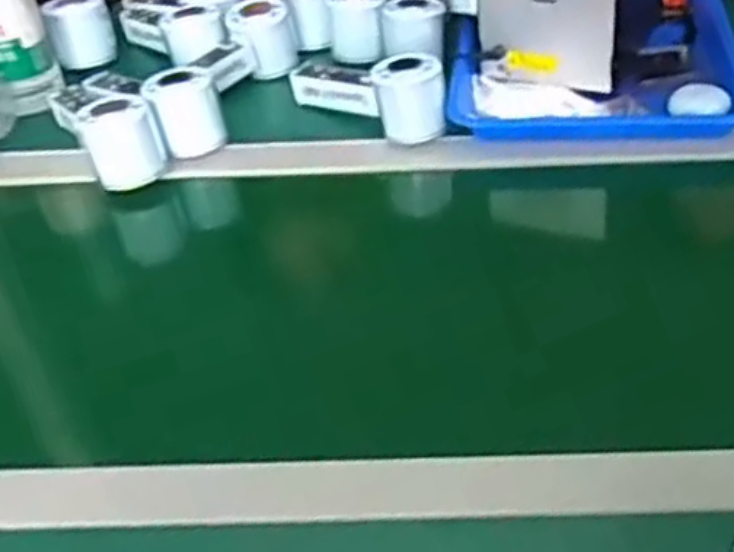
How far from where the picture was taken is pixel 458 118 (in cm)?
76.9

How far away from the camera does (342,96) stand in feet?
2.661

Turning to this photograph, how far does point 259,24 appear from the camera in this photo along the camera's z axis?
2.851ft

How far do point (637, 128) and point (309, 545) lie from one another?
42.9 centimetres

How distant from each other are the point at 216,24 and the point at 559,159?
1.112ft

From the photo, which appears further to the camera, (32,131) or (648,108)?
(32,131)

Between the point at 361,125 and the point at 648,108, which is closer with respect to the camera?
the point at 648,108

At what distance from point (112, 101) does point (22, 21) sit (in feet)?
0.495

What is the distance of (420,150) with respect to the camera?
0.783 meters

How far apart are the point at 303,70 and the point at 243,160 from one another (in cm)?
10.7

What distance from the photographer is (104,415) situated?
108.2cm

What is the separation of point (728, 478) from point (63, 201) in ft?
2.332

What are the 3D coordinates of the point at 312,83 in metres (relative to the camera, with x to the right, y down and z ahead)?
(-0.045, -0.166, 0.820)

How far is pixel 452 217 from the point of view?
1065 millimetres

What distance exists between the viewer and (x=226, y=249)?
3.675 ft

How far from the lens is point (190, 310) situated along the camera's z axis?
1117 mm

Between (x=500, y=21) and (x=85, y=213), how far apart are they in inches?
18.39

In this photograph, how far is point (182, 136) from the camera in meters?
0.782

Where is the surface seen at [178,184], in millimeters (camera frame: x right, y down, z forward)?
(-154, -76, 800)

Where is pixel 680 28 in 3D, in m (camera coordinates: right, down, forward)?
(0.304, -0.240, 0.878)
